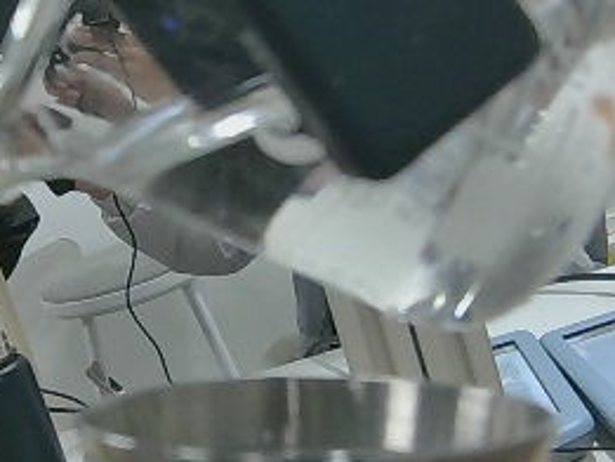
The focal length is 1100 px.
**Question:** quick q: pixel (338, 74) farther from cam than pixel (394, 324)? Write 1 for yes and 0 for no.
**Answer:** 0

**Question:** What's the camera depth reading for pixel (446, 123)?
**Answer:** 0.155 m

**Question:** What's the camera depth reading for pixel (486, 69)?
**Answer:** 0.157 m

